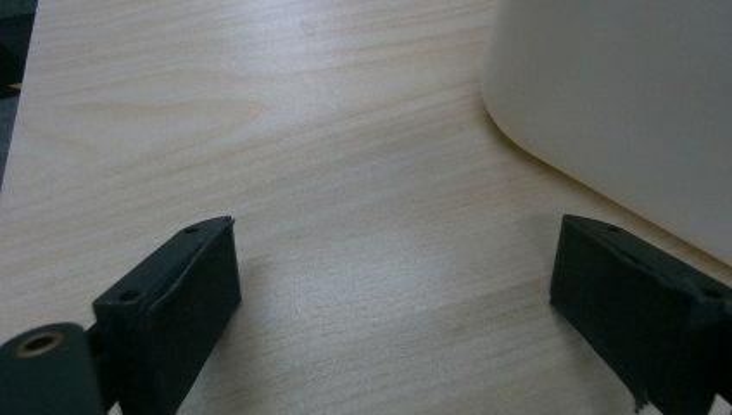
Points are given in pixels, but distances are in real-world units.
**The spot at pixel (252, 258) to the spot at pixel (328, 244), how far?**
0.9in.

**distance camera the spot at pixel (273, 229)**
4.5in.

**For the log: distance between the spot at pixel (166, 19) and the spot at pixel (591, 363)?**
7.8in.

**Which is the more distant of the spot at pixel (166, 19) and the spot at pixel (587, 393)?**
The spot at pixel (166, 19).

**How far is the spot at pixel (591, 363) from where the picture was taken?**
3.5in.

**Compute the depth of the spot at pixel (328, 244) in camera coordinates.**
4.5in.

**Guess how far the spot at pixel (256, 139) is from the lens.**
5.1in.

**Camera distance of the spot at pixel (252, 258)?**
4.4in.

